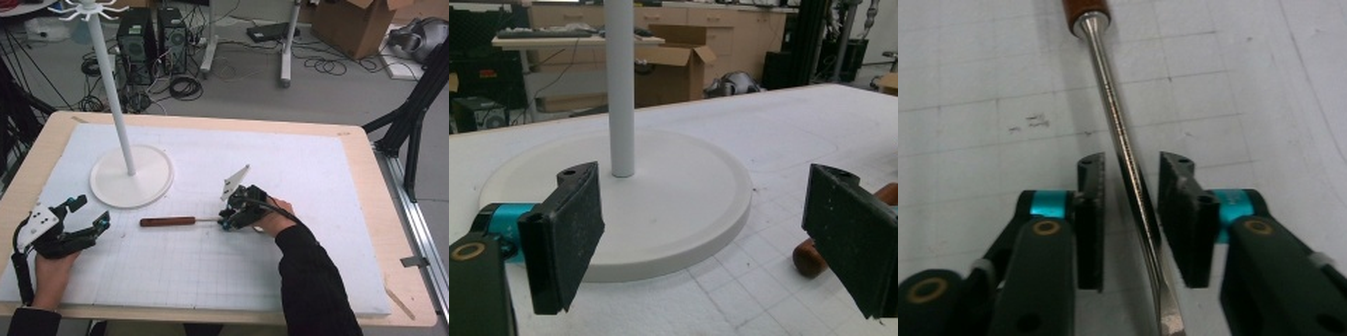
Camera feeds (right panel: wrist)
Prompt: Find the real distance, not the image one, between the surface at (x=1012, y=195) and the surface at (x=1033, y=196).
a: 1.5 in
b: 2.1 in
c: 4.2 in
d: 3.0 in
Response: a

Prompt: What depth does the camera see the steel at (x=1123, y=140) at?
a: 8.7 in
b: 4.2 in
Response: b

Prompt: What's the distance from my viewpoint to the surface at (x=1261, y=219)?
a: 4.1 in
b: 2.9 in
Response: b

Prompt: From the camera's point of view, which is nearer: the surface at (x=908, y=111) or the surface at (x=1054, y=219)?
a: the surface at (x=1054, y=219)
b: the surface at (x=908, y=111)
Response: a

